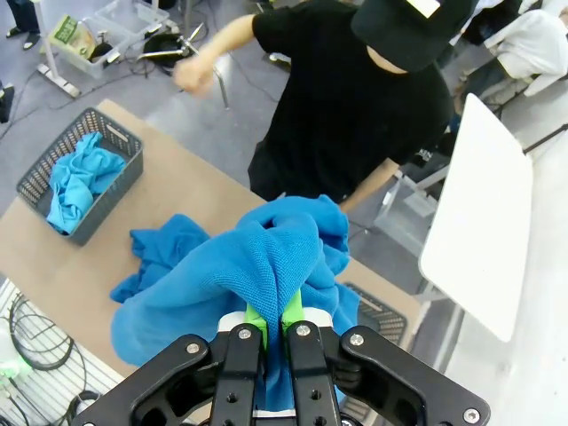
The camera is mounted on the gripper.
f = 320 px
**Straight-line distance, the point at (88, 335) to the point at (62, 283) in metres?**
0.15 m

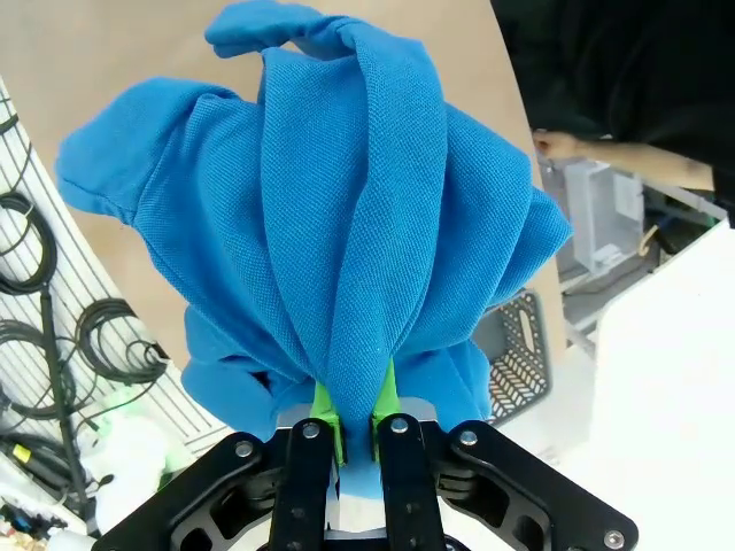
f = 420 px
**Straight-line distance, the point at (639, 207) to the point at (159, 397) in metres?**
2.08 m

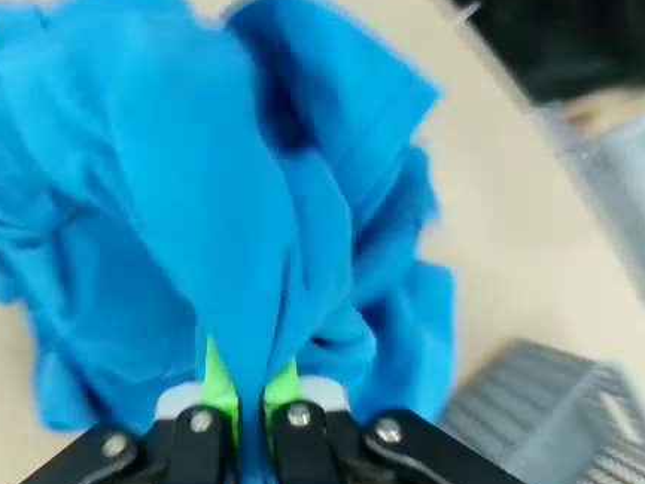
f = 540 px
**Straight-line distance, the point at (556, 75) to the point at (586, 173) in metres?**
1.06 m

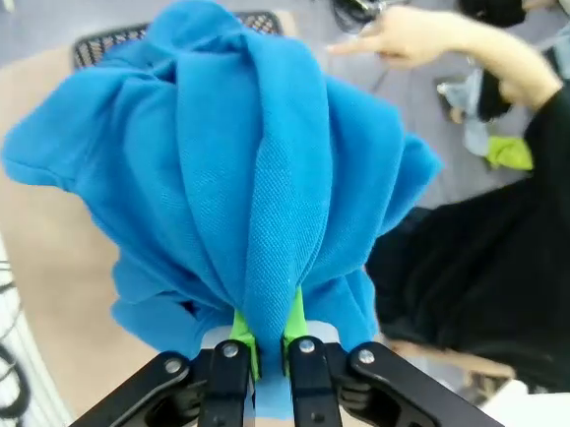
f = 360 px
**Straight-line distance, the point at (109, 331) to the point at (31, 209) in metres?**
0.22 m

